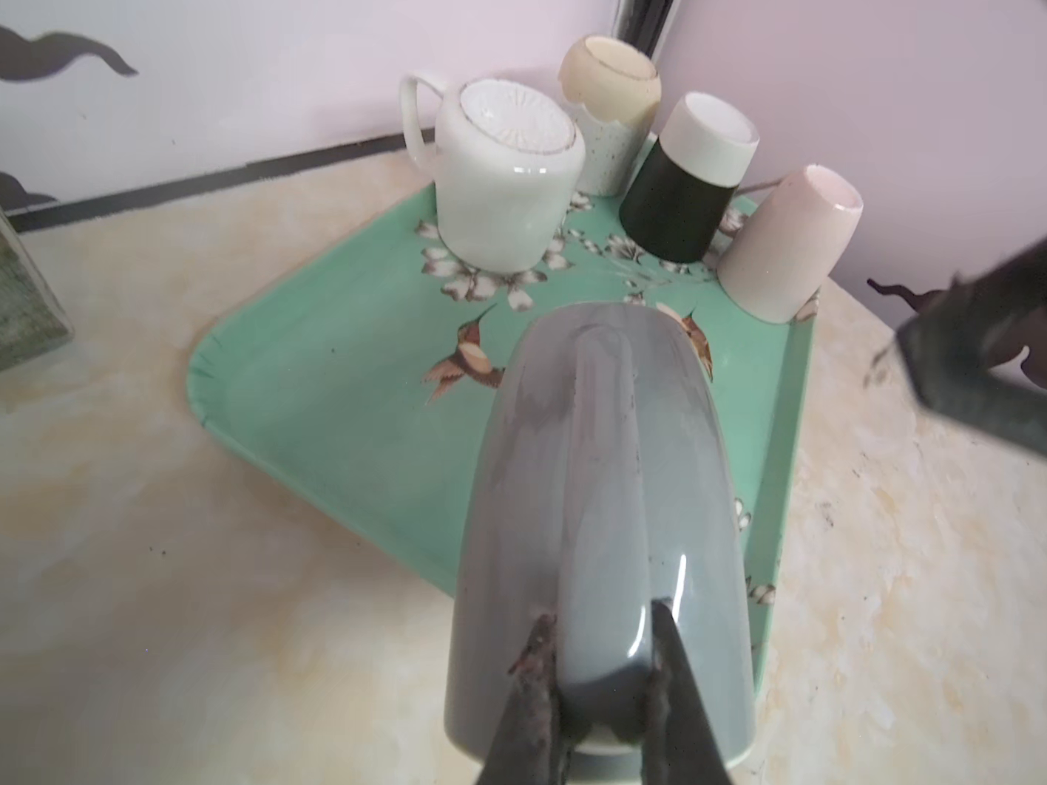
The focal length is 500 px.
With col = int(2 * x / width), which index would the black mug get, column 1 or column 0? column 1
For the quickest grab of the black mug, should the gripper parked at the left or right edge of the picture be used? right
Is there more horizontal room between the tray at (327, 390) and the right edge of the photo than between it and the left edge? yes
